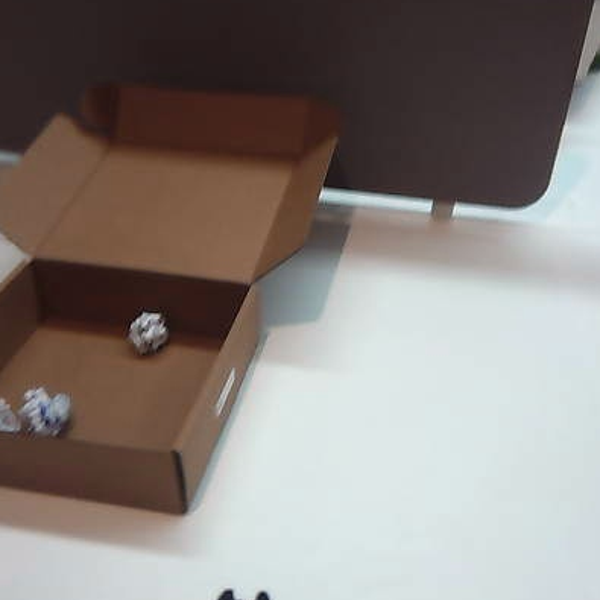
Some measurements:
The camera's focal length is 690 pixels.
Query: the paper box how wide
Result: 23.6 cm.
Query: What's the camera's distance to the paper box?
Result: 64.6 cm.
